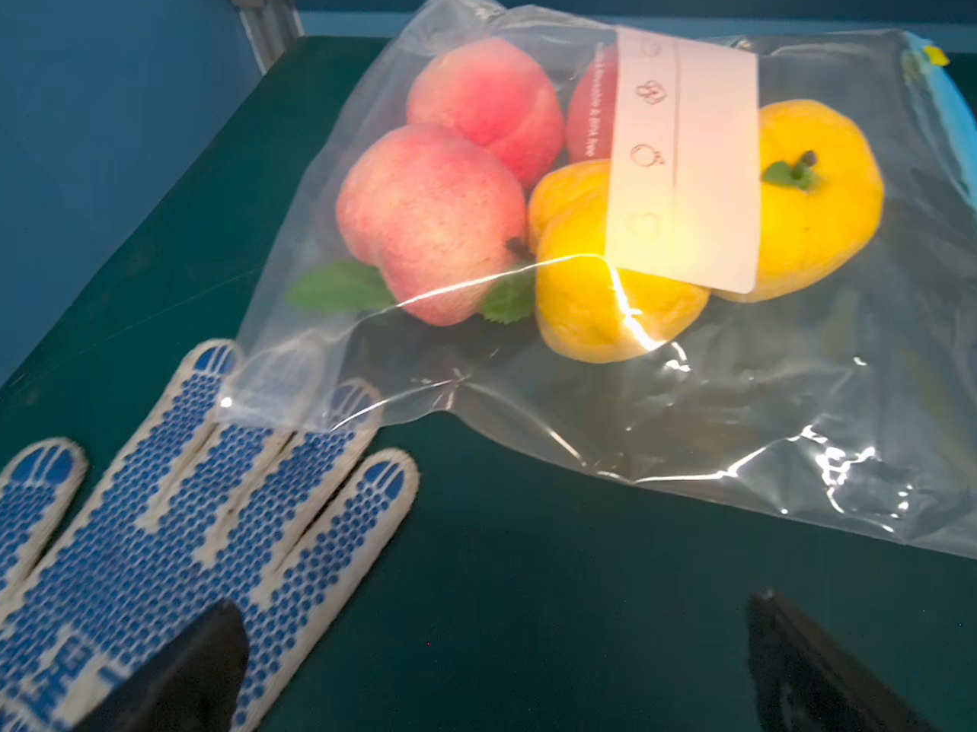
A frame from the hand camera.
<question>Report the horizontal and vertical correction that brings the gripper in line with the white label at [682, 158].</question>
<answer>Approximately 6.0 cm to the right and 5.5 cm up.</answer>
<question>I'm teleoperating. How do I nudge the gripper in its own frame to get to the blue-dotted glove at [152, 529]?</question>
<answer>Measured from the fingertips in the tool frame, the blue-dotted glove at [152, 529] lies 12.4 cm to the left, 6.1 cm down and 7.0 cm forward.</answer>
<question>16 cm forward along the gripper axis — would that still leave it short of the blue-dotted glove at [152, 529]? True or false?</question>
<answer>false</answer>
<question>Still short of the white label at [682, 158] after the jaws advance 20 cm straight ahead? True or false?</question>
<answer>false</answer>
